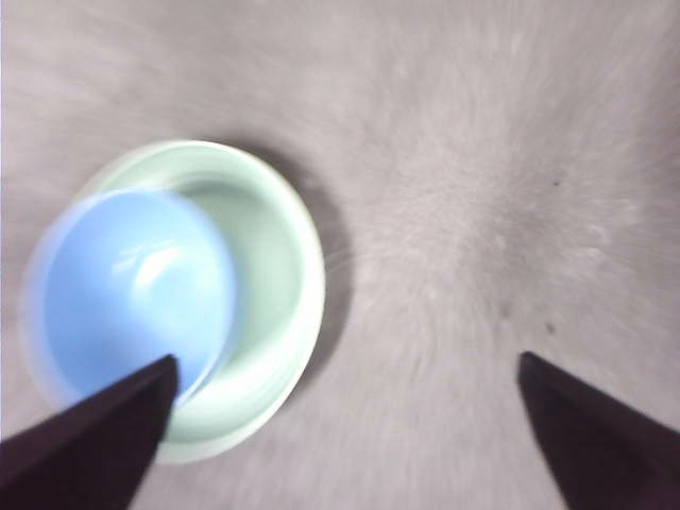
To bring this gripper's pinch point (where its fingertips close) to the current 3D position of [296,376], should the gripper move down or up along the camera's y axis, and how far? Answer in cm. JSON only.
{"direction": "down", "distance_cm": 4.2}

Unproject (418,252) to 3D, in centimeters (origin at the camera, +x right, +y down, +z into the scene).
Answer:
(4.1, -0.1, 28.2)

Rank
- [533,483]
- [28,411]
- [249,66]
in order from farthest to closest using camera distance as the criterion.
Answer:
1. [28,411]
2. [249,66]
3. [533,483]

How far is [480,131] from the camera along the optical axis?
0.924 ft

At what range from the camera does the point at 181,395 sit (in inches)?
10.10

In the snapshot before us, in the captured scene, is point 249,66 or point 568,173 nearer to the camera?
point 568,173

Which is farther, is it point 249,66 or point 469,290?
point 249,66

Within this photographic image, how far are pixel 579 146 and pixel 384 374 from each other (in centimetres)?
16.9

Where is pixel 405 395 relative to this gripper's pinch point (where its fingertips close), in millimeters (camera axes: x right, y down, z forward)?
(32, 52, 152)

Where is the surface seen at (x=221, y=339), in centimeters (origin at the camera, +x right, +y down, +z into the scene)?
(-6.9, 4.6, 25.9)

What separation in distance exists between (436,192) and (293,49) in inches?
5.53

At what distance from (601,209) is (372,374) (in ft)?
0.51

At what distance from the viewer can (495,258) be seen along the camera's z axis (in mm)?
270

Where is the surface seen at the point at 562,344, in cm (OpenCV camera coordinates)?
(11.4, 4.9, 25.7)

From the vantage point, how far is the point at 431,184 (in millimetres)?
285

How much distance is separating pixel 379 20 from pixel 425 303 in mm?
182

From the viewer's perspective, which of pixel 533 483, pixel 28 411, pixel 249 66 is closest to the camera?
pixel 533 483

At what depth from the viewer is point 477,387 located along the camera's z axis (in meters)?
0.27

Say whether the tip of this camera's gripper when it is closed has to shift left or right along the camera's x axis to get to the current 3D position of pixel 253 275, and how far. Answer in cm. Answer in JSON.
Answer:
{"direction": "left", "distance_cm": 5.9}

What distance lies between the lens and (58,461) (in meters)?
0.08

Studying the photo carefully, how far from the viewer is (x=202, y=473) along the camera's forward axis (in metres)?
0.31

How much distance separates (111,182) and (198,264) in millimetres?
91

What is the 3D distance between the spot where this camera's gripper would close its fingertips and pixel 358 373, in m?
0.17

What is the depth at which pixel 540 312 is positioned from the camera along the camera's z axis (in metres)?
0.26

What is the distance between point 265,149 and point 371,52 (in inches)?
3.65

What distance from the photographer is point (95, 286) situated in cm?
31.2

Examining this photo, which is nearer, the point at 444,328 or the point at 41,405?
the point at 444,328
